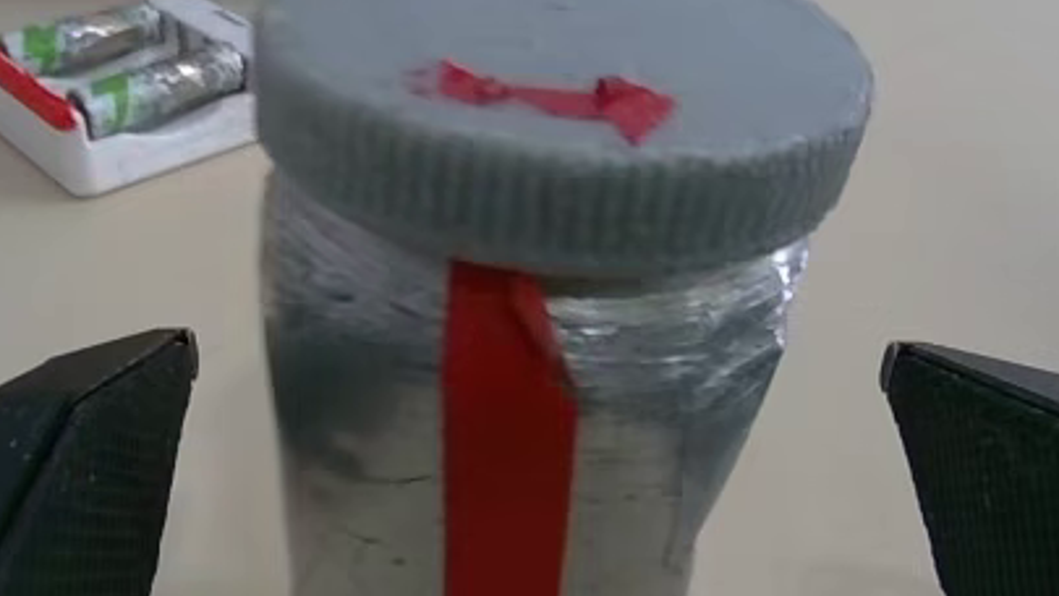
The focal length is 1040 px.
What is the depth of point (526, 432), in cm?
7.0
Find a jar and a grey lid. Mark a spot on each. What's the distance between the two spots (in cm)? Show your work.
Jar: at (563, 147), depth ≈ 6.1 cm
Grey lid: at (500, 184), depth ≈ 6.2 cm
Difference across the image ≈ 0.4 cm
Depth difference = 6.2 - 6.1 = 0.1 cm
Distance = √(difference across the image² + depth difference²) = √(0.4² + 0.1²) = 0.4 cm
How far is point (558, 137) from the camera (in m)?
0.062
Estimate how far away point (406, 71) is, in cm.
6.8
